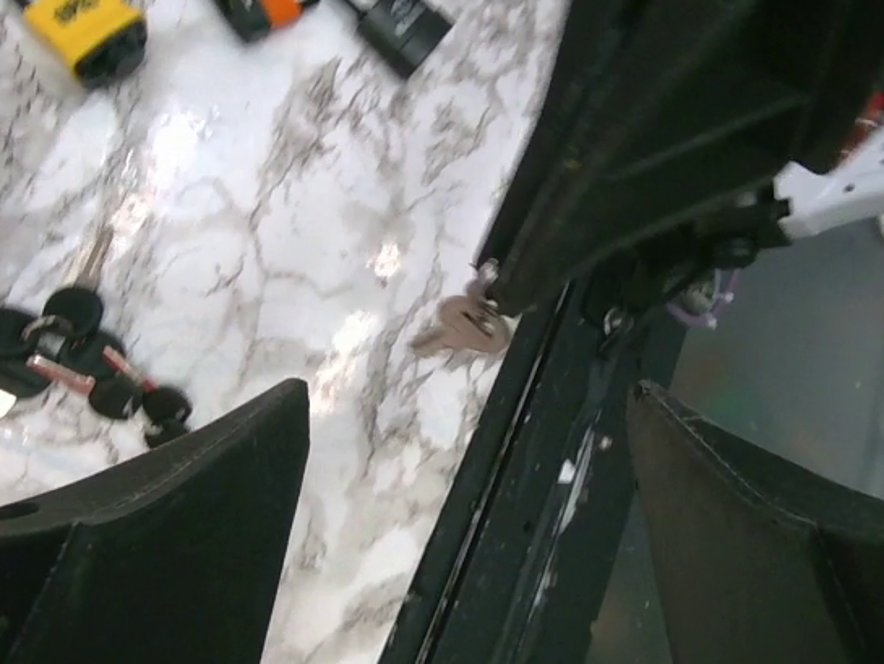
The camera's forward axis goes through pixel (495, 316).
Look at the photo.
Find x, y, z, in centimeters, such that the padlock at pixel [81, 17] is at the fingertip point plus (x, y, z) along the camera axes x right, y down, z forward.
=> (-20.7, -17.3, 17.5)
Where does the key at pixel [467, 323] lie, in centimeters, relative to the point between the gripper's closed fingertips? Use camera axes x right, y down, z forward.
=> (0.0, -1.7, 0.6)
